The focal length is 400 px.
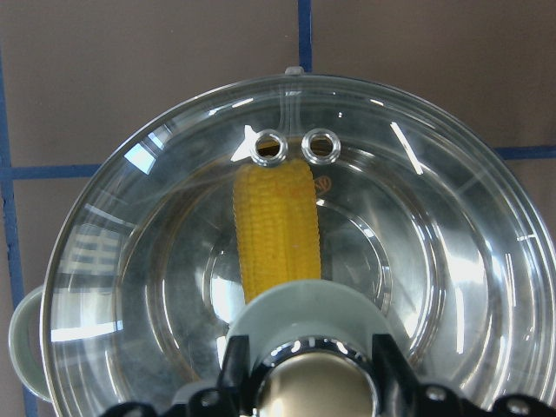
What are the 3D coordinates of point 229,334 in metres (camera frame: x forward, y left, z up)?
(0.153, 0.020, -0.049)

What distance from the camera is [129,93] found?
311 mm

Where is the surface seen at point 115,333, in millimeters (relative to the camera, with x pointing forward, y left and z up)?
(215, 90, -68)

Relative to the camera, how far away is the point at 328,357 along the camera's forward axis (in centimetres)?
13.3

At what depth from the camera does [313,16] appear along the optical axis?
1.007 ft

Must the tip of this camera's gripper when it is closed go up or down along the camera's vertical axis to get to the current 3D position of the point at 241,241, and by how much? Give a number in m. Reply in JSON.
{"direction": "up", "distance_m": 0.039}

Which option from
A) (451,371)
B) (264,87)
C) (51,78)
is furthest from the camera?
(51,78)

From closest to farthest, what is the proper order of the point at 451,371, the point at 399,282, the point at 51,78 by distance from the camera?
the point at 451,371 → the point at 399,282 → the point at 51,78

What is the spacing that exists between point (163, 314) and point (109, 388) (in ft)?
0.19

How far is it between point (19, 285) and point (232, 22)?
27.2 cm

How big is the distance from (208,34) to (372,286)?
227 mm

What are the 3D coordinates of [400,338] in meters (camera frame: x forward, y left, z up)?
(0.280, -0.082, -0.093)

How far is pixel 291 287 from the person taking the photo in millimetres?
157

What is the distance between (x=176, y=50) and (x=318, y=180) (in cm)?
15.3

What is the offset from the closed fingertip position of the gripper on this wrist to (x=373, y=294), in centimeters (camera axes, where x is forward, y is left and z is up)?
(13.3, -5.5, -0.5)

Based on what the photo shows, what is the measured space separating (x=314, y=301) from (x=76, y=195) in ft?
0.80

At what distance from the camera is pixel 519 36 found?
31.1 cm

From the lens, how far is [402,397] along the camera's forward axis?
117 millimetres

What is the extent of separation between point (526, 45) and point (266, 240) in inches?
10.24

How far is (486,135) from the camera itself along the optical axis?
31.9 centimetres

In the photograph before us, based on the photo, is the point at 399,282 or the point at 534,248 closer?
the point at 534,248

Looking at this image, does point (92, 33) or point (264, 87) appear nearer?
point (264, 87)

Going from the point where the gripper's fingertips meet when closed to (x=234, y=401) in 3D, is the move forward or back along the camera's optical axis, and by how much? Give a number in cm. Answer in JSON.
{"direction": "back", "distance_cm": 4.8}

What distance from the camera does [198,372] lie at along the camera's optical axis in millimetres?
270

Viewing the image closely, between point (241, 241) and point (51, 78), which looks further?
point (51, 78)

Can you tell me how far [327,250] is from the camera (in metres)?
0.29

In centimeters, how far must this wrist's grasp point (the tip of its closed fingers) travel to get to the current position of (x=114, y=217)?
11.3
